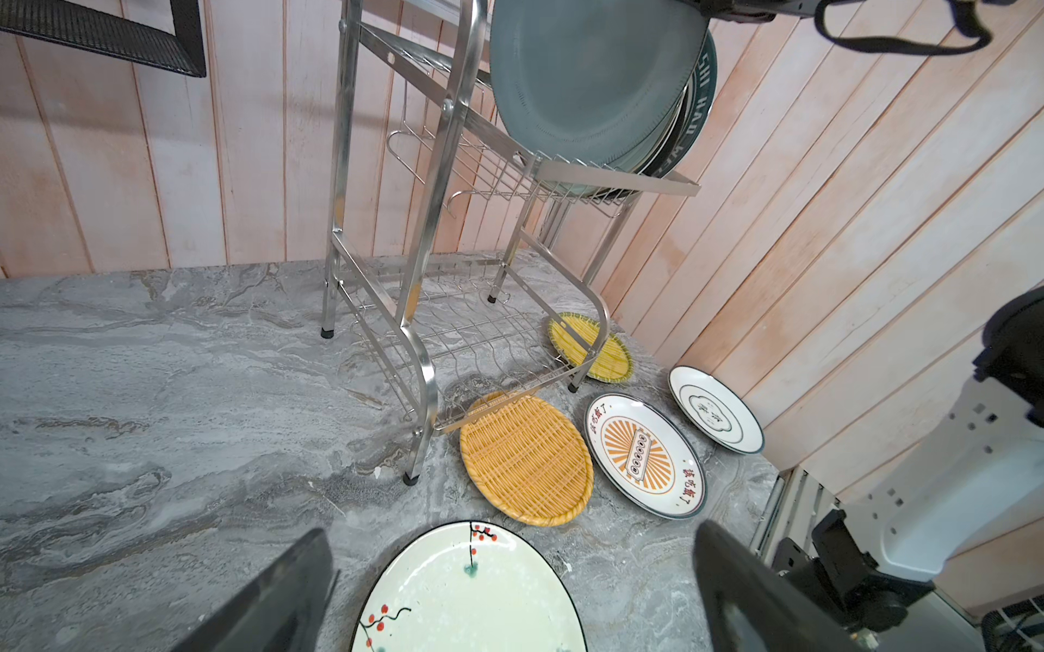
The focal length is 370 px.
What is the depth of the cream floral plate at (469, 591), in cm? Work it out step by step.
True size ≈ 17.7 cm
Edges: (374, 586), (563, 586)
Size in pixels = 563 - 374 = 189 px
Distance from the camera = focal length × true size / size in pixels = 370 × 17.7 / 189 = 34.7 cm
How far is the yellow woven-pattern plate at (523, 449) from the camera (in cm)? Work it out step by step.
True size ≈ 15.3 cm
Edges: (502, 407), (558, 524)
Size in pixels = √((558 - 502)² + (524 - 407)²) = 130 px
Distance from the camera = focal length × true size / size in pixels = 370 × 15.3 / 130 = 43.5 cm
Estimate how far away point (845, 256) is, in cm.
61.6
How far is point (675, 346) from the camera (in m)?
0.840
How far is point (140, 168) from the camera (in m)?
0.428
